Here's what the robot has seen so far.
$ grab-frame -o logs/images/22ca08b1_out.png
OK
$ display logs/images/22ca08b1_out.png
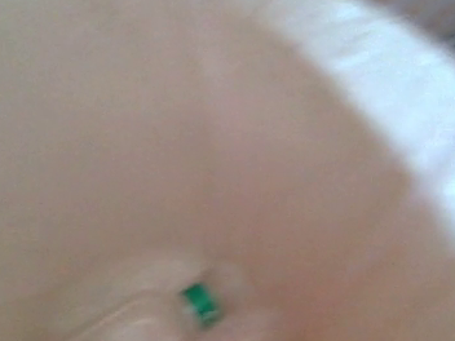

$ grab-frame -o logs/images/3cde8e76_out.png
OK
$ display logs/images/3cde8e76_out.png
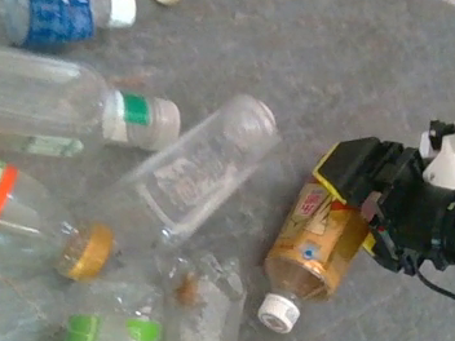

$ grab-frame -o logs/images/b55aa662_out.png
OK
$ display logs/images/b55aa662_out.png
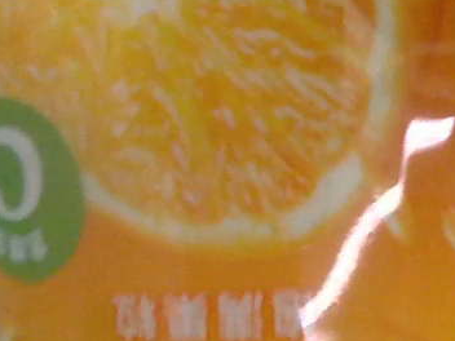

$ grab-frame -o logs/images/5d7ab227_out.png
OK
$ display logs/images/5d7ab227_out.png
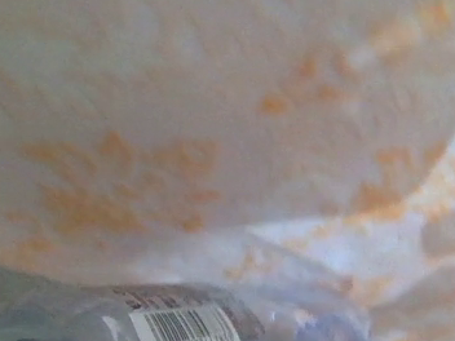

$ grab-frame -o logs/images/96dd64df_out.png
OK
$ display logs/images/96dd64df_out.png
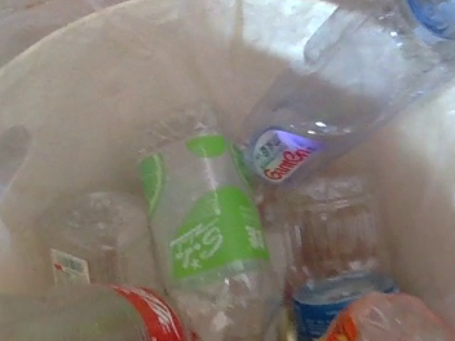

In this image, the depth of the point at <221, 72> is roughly 12.4 inches.
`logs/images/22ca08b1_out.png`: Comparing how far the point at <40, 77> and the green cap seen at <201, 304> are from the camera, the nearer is the point at <40, 77>.
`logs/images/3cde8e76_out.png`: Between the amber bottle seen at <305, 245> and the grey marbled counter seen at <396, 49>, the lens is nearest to the amber bottle.
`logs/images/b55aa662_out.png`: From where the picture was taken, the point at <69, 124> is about 2.2 inches away.
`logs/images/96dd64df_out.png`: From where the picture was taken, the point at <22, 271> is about 10.7 inches away.
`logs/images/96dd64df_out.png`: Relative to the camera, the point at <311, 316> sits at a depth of 11.9 inches.
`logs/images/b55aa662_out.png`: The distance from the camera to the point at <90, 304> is 2.2 inches.
